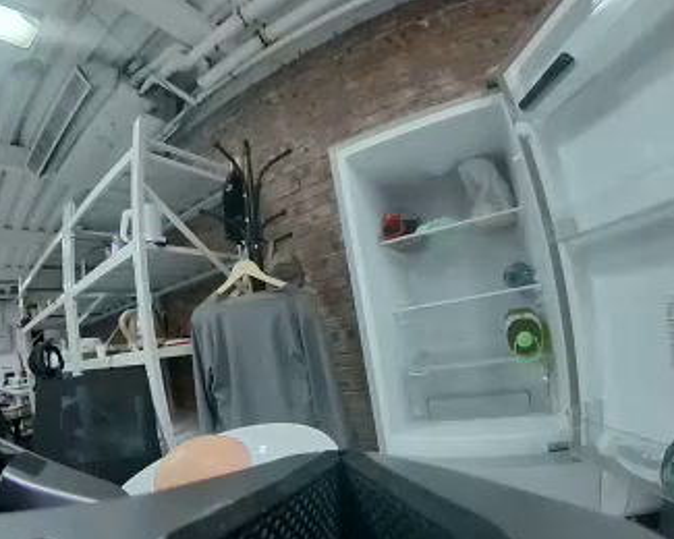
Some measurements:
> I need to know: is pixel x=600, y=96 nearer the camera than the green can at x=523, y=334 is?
Yes.
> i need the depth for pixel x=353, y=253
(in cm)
Somewhere near 78.6cm.
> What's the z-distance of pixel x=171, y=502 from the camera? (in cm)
Close to 6.0cm.
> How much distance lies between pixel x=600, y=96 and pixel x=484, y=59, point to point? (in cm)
About 106.7cm, straight-line.
